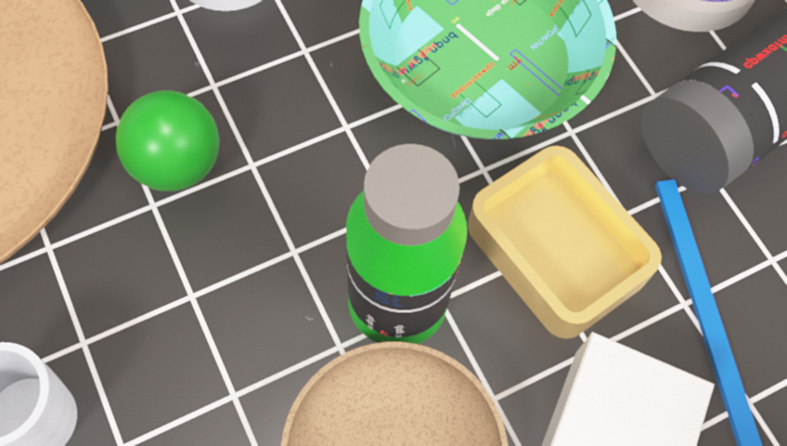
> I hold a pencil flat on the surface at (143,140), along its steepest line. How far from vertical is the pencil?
56 deg
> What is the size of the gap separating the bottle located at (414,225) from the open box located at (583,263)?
0.022 m
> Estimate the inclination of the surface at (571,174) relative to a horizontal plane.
90 deg
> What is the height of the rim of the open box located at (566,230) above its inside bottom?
0.015 m
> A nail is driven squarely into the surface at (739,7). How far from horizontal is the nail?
1 deg
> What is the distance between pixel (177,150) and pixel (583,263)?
0.177 m
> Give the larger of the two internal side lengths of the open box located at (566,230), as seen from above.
0.061 m
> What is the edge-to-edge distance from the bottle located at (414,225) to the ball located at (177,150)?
0.075 m
